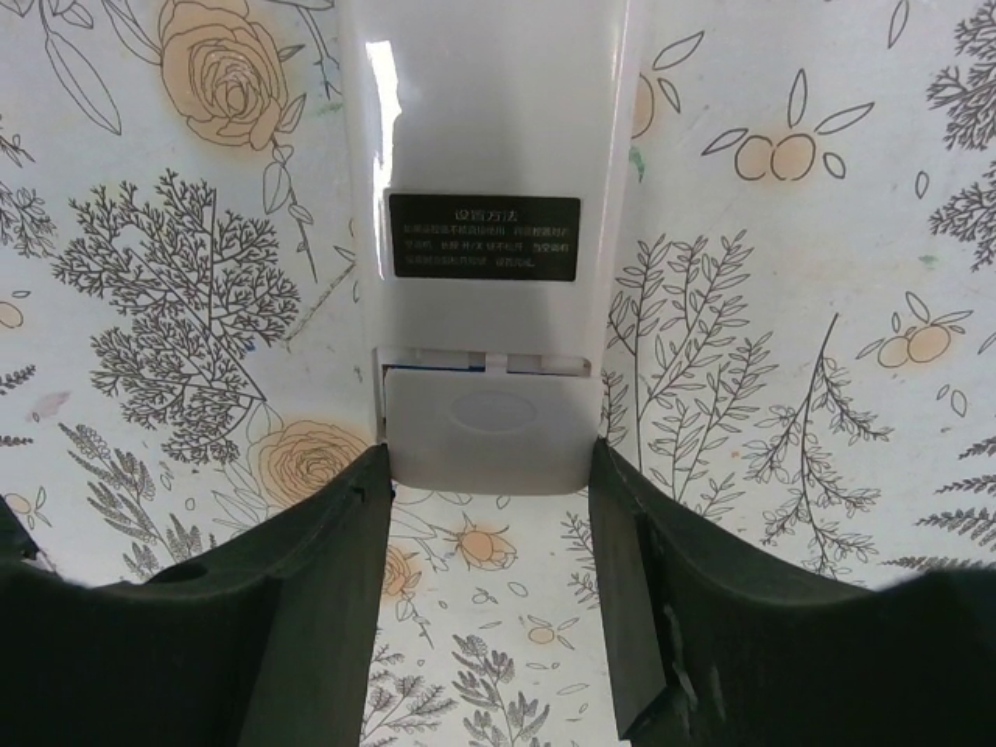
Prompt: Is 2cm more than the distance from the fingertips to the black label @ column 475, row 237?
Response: No.

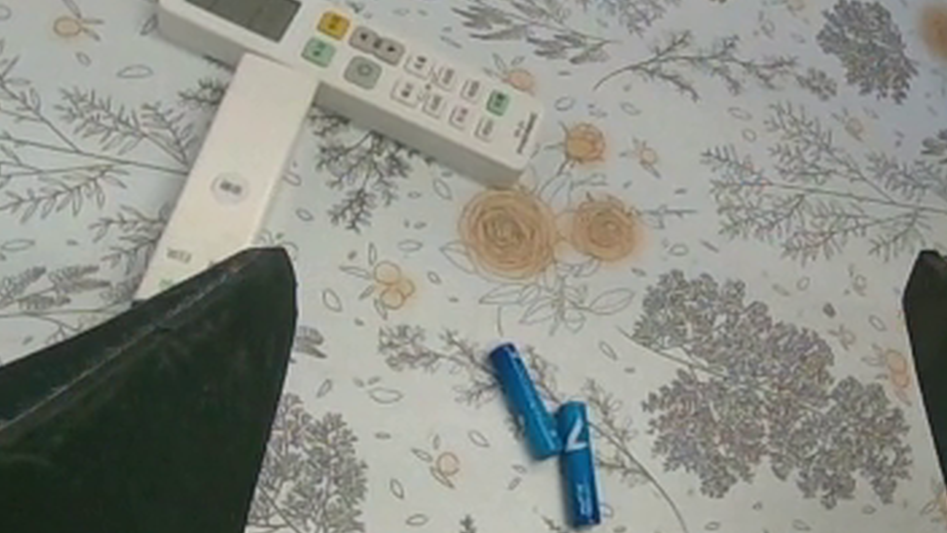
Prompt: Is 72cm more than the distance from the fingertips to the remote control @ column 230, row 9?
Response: Yes.

